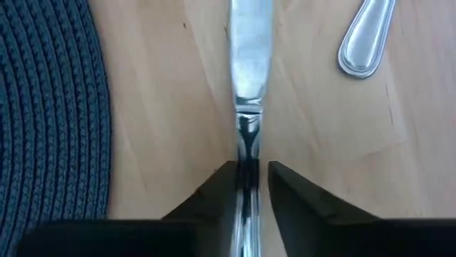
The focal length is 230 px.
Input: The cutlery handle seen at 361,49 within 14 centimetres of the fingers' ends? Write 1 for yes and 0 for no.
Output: 1
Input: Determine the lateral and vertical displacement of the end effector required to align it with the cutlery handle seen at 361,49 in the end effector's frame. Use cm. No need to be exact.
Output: 5 centimetres to the right, 5 centimetres up.
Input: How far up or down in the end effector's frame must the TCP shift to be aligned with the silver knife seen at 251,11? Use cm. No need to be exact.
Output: 7 centimetres up.
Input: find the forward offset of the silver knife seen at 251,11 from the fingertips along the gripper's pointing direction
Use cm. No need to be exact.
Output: Around 2 centimetres.
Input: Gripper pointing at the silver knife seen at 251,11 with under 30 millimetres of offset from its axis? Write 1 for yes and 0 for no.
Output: 0
